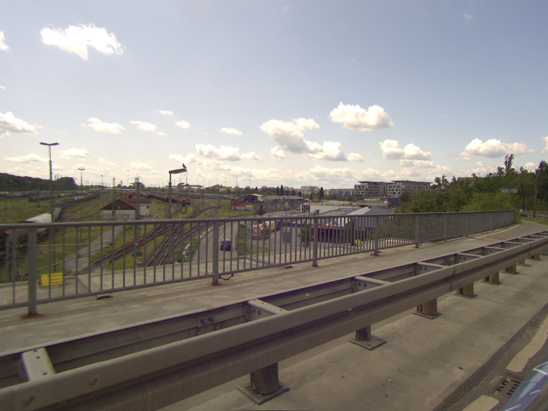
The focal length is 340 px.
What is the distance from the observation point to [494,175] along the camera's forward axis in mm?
67746

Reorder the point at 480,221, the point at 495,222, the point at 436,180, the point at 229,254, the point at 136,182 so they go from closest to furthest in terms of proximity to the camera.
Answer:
the point at 480,221 < the point at 495,222 < the point at 136,182 < the point at 229,254 < the point at 436,180

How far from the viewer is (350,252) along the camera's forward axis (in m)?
7.65

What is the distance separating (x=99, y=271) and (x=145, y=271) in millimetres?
5164

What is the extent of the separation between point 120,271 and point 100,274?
2.27 meters

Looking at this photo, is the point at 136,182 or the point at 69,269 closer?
the point at 69,269

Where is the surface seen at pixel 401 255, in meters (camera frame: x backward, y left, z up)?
(-8.50, -3.16, -1.19)

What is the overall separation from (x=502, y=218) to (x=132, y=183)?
147ft

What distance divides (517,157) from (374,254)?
63638 millimetres

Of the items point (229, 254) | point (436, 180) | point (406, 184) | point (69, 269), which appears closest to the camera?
point (406, 184)

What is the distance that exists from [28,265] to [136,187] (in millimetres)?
16725

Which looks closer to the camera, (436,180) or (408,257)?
(408,257)

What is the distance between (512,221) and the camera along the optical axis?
21.7 metres

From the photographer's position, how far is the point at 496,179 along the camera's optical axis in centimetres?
5876

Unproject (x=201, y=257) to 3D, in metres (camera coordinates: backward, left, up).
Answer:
(-49.15, 10.44, -7.24)

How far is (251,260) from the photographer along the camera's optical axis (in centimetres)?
4333

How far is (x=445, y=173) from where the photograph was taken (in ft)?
192

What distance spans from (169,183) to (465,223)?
488 inches

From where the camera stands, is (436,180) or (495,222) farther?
(436,180)

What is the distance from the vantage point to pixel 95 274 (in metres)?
38.9

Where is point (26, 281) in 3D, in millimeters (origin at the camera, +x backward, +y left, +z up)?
(-34378, 25071, -7451)

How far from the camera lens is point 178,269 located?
36870 millimetres

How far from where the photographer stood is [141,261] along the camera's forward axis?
46.9m
